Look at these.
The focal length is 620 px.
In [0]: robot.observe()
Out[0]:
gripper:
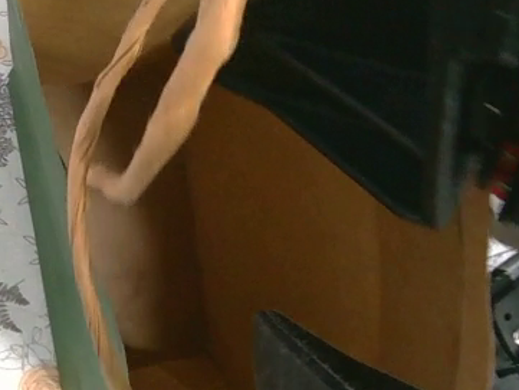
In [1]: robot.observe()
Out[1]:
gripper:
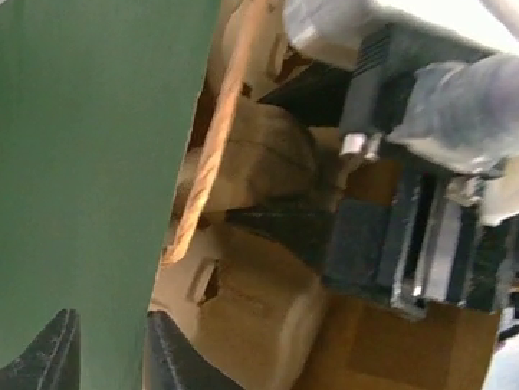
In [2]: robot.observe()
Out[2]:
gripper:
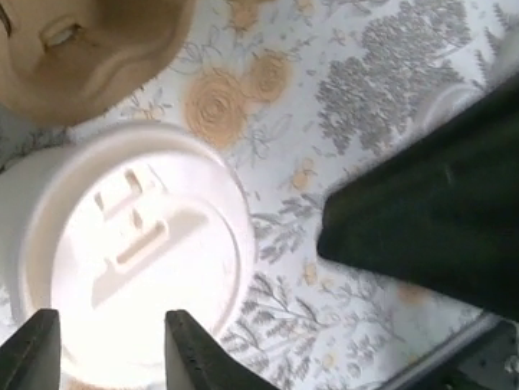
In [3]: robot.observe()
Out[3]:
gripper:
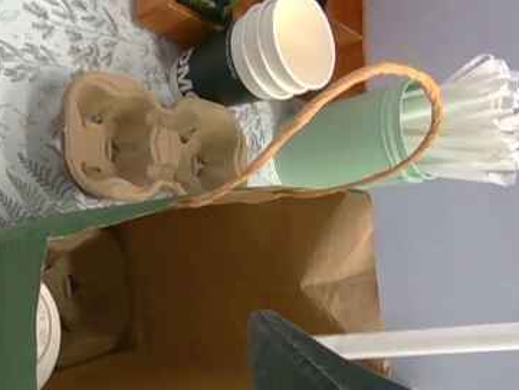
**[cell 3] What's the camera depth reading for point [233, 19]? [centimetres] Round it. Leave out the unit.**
64

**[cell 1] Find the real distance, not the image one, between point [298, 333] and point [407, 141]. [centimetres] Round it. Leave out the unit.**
17

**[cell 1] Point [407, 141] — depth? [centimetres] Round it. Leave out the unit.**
9

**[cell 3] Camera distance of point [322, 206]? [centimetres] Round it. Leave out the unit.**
37

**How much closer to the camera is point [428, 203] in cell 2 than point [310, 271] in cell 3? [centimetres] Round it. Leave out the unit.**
19

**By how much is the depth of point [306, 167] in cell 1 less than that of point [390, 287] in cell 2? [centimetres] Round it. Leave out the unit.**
24

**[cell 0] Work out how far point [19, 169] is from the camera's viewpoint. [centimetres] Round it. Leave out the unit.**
38

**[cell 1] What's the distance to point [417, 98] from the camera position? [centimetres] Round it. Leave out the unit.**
9

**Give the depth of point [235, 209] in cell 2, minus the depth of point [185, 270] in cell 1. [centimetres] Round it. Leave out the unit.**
-5

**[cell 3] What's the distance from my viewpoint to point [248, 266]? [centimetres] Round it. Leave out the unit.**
40

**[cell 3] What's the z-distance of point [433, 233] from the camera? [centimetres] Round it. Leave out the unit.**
89

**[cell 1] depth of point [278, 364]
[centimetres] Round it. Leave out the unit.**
25

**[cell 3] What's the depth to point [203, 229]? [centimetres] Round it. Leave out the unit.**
43

